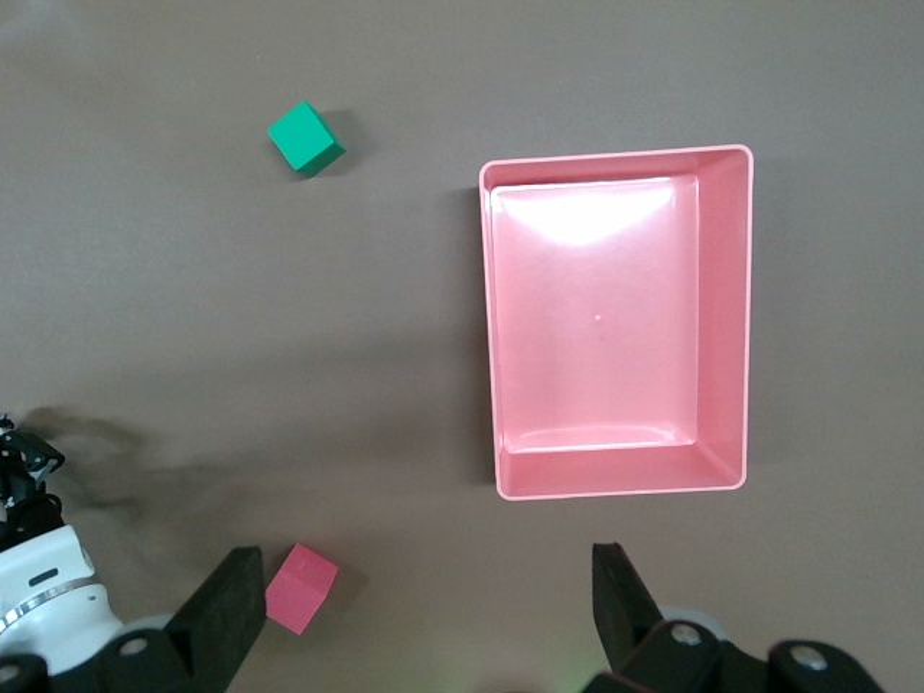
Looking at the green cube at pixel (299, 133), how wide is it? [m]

Looks like 0.049 meters.

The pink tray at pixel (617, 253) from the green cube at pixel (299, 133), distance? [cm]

Approximately 34.4 centimeters.

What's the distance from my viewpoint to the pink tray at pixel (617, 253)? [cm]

About 59.5 centimeters from the camera.

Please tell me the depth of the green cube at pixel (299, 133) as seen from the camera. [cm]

It's 53.9 centimeters away.

